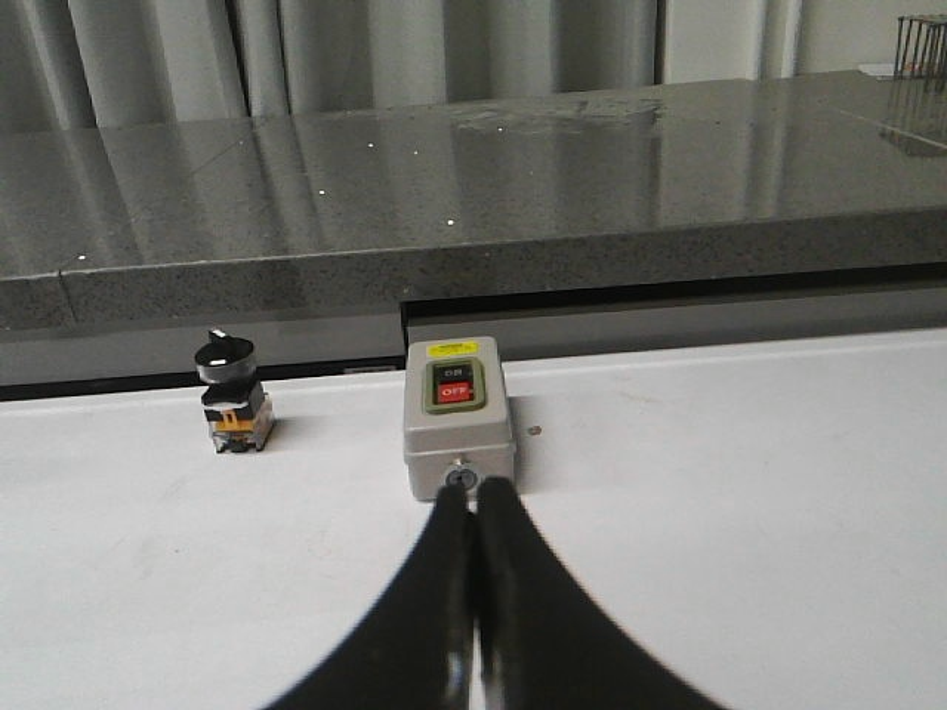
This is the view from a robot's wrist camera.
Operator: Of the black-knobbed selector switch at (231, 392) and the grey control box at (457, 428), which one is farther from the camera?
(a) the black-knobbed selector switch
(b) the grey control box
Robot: (a) the black-knobbed selector switch
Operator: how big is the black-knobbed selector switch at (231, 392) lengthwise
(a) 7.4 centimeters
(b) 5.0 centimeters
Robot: (a) 7.4 centimeters
